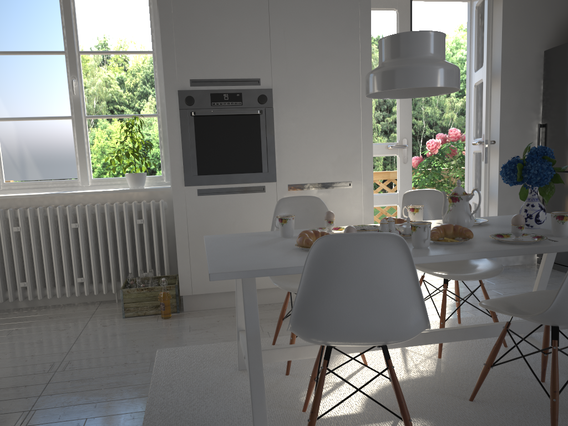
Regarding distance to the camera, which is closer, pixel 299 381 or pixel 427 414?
pixel 427 414

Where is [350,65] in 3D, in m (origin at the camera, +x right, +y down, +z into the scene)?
(0.44, -1.12, 3.29)

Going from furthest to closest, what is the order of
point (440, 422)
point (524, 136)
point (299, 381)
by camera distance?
point (524, 136) > point (299, 381) > point (440, 422)

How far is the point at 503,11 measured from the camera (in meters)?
3.97

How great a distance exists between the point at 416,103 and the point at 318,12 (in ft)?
34.3

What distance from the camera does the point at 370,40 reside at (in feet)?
10.8

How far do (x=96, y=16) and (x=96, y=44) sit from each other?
1.95 feet

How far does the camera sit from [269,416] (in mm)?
1940

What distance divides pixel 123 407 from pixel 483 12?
13.6 feet

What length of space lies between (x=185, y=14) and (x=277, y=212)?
1446mm

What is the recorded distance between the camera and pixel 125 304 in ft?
10.7

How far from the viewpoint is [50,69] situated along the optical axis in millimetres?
3607

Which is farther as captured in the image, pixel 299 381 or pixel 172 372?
pixel 172 372

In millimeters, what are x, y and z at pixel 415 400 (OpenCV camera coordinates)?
(539, 690, 2019)

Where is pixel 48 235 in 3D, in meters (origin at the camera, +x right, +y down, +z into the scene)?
(-1.70, 0.02, 3.55)

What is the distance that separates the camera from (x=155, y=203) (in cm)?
359

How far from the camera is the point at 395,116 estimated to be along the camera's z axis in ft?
42.9

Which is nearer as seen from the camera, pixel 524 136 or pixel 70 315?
pixel 70 315

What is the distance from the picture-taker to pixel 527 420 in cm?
184

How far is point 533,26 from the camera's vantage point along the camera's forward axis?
4.03 m

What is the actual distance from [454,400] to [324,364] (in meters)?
0.73

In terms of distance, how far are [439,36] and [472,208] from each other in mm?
2797

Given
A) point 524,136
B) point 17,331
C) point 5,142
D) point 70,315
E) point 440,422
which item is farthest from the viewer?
point 524,136
